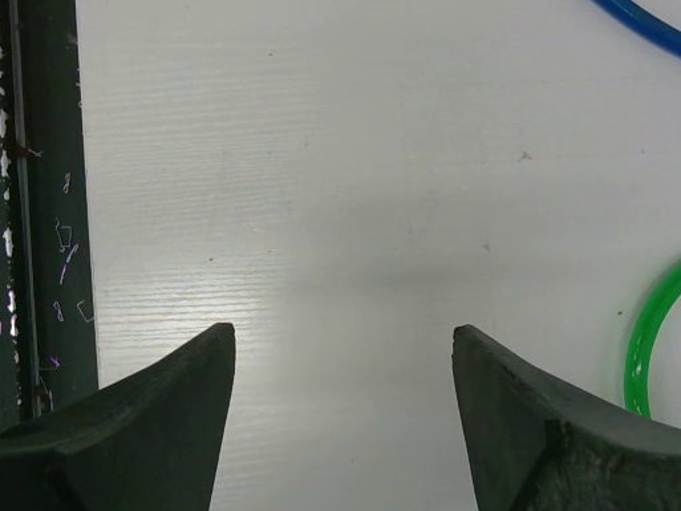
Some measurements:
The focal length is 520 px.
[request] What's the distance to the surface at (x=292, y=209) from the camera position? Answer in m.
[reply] 0.312 m.
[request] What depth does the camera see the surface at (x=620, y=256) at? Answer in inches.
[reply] 12.5 in.
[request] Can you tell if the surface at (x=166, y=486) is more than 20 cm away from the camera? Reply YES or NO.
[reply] NO.
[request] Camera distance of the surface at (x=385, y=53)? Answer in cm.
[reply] 31.8 cm.
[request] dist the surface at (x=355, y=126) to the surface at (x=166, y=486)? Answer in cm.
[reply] 25.6 cm.
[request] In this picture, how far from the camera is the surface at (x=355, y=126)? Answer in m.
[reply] 0.316 m.
